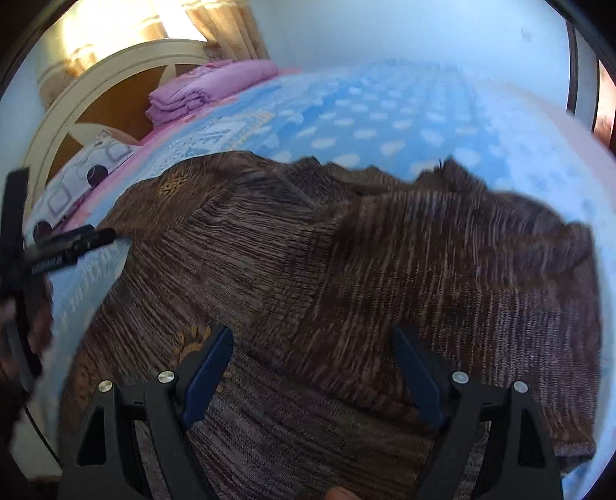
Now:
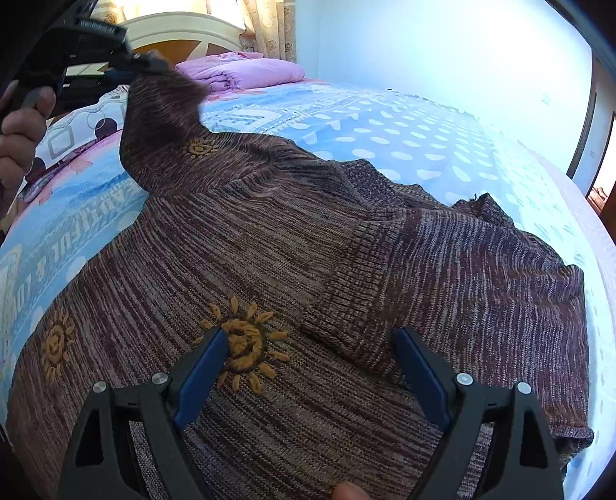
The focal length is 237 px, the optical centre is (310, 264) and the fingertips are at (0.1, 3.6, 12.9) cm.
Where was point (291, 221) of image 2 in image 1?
[241, 241]
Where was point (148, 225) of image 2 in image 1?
[134, 271]
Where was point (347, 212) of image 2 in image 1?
[293, 218]
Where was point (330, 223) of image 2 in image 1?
[275, 235]
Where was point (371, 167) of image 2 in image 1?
[315, 163]
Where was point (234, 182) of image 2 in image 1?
[196, 213]
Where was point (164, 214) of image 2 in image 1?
[144, 258]
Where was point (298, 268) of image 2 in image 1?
[244, 288]
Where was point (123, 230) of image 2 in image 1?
[116, 279]
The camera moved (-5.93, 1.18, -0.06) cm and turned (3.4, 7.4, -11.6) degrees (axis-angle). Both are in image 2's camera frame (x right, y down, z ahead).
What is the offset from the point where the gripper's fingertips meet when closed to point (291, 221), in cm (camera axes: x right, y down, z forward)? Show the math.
In image 1: (241, 241)
Lens distortion: small
With the camera's turn undone = (241, 241) rotated by (-3.4, -7.4, 11.6) degrees = (212, 237)
Parallax in x = 212 - 291 = -79 px
Pixels from centre = 212 - 310 = -98 px
Depth = (focal length * move right - pixels from centre * move ahead) / parallax = (237 * (-5.93) - (-98) * (-0.06)) / (-79) = (-1405.41 - 5.88) / (-79) = -1411.29 / (-79) = 17.9 cm
Right of the camera = (x - centre x) * depth / focal length = (291 - 310) * 17.9 / 237 = -1.4 cm
Down from the camera = (y - centre y) * depth / focal length = (221 - 264) * 17.9 / 237 = -3.2 cm
Offset = (right, down, depth) - fingertips = (-1.4, -3.2, 17.9) - (0.1, 3.6, 12.9) = (-1.5, -6.8, 5.0) cm
Between the fingers? no
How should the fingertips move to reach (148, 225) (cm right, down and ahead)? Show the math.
In image 1: (134, 271)
Lens distortion: too large to triangulate
Depth by eye ≈ 16.7 cm
Right of the camera ≈ -13.9 cm
Down from the camera ≈ -3.3 cm
Offset = (right, down, depth) - fingertips = (-13.9, -3.3, 16.7) - (0.1, 3.6, 12.9) = (-14.0, -6.9, 3.8) cm
Between the fingers? no
